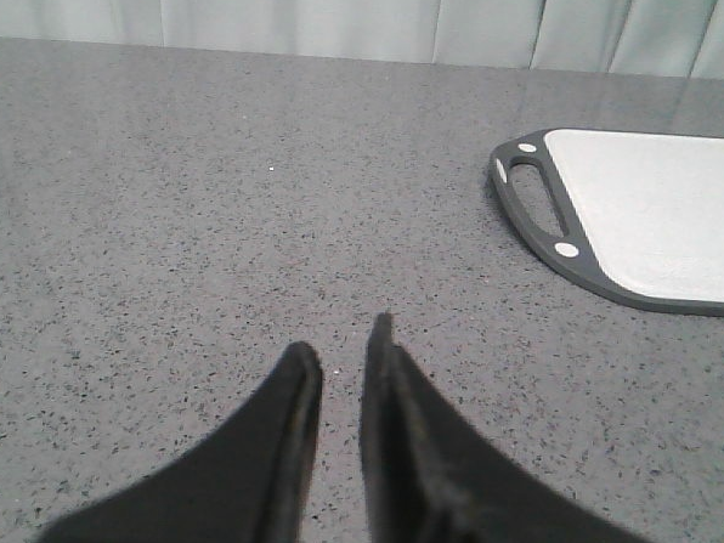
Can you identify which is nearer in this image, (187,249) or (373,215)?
(187,249)

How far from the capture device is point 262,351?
0.32 m

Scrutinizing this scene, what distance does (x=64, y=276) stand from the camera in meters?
0.36

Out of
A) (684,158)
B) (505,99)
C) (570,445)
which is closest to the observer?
(570,445)

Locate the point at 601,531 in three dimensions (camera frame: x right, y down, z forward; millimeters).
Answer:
(25, 27, 65)

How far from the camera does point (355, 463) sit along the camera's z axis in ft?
0.88

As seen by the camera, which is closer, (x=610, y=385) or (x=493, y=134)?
(x=610, y=385)

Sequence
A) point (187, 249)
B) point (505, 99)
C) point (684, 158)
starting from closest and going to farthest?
1. point (187, 249)
2. point (684, 158)
3. point (505, 99)

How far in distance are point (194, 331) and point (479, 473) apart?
0.891 ft

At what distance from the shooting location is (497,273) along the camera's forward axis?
0.38 metres

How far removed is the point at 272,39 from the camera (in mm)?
677

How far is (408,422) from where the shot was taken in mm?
88

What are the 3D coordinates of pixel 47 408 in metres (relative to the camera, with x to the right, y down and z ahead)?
(-0.147, 0.064, 0.281)

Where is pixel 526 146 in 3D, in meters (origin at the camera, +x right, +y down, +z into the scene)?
(0.141, -0.107, 0.509)

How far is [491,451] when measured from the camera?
83 millimetres

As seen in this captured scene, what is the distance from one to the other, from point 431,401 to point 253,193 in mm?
366

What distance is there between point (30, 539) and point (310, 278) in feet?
0.63

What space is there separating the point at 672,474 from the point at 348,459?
0.474ft

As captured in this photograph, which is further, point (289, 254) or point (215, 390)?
point (289, 254)

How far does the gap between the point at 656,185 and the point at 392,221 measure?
21.5cm

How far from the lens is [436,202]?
1.454 feet

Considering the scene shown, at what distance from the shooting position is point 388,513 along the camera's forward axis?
9.0 cm

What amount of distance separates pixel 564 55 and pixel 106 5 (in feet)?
1.70
